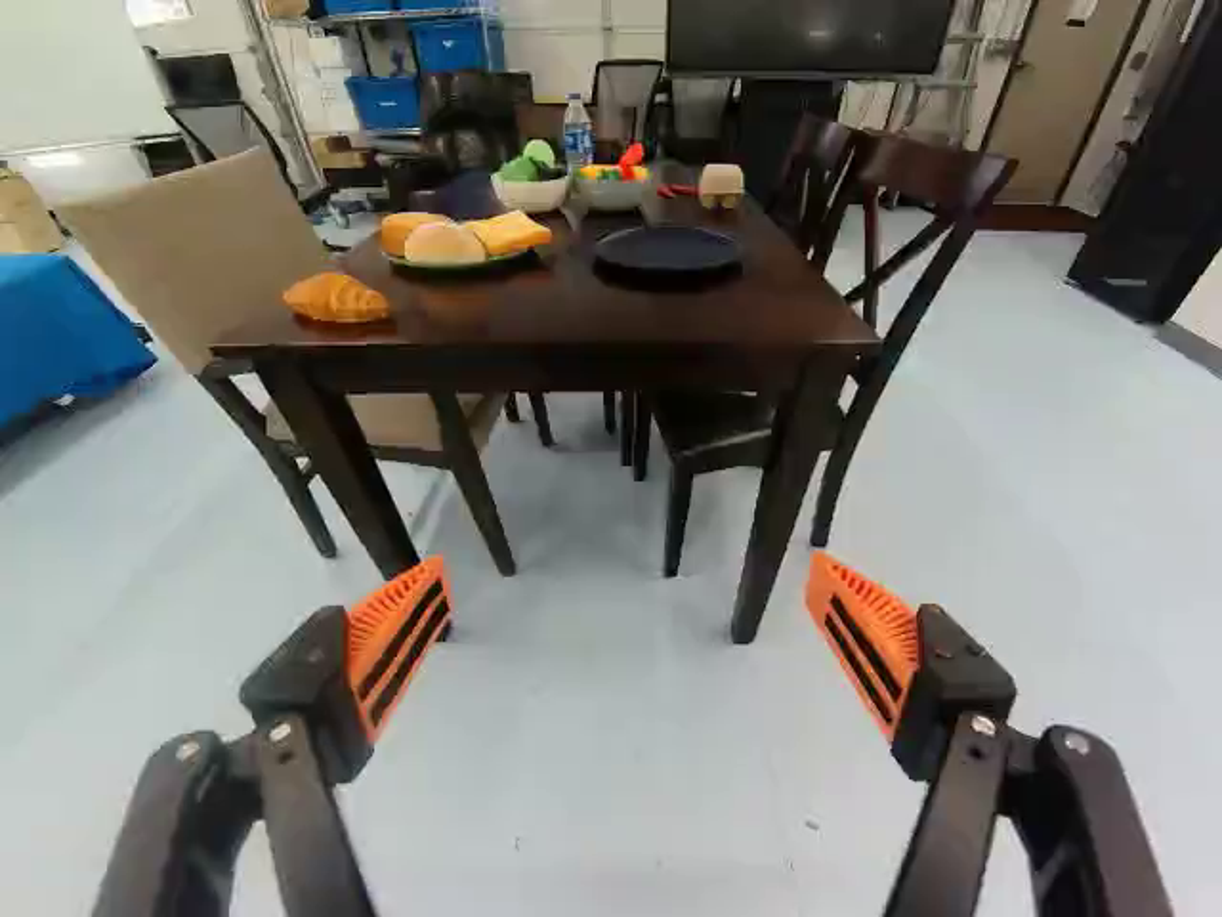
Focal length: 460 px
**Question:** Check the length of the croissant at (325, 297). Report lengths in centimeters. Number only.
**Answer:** 12.9

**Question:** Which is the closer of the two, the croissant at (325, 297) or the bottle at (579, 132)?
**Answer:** croissant

